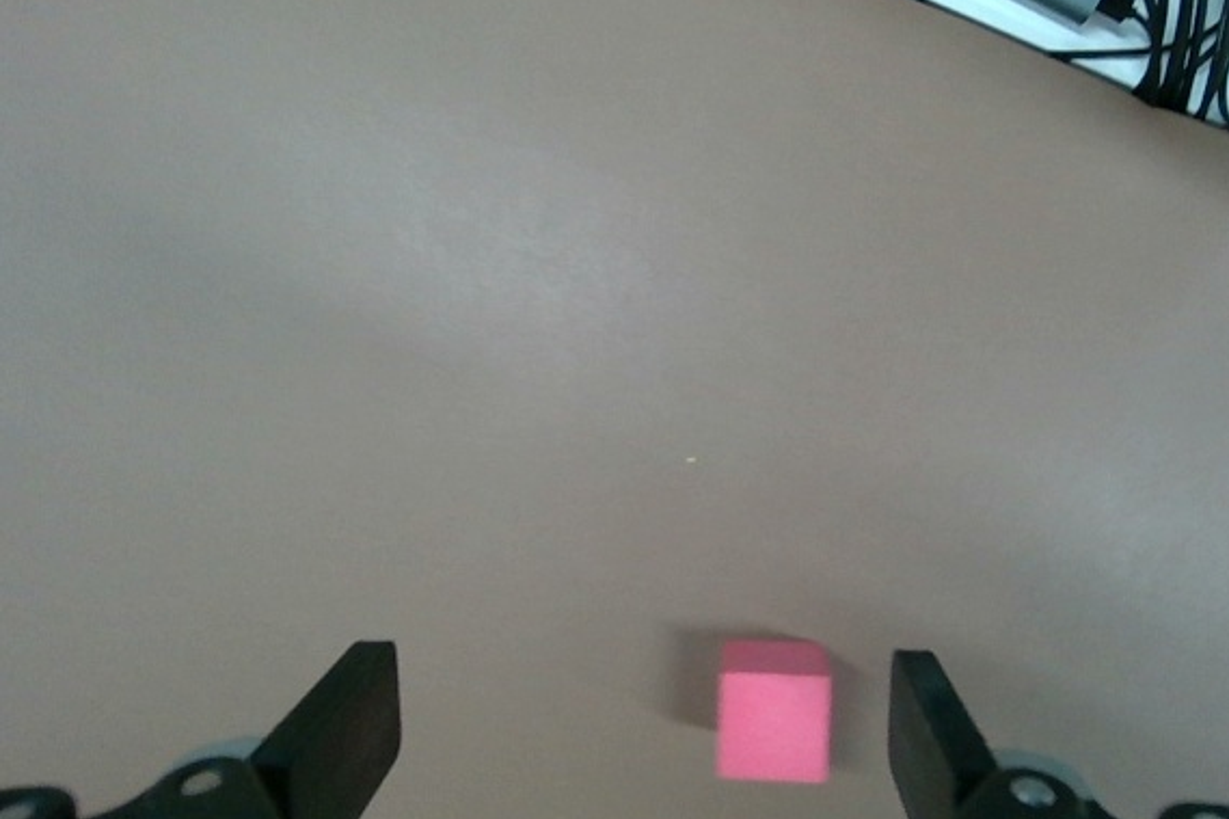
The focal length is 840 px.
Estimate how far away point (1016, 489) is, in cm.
50.7
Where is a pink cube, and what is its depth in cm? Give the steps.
Position in the image: (774, 681)
Opposite edges: (774, 640), (774, 779)
Size in pixels = 779 - 640 = 139 px
Physical size ~ 7.7 cm
Distance = focal length * physical size / size in pixels = 840 * 7.7 / 139 = 46.5 cm
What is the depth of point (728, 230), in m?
0.520
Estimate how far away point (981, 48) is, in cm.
51.0
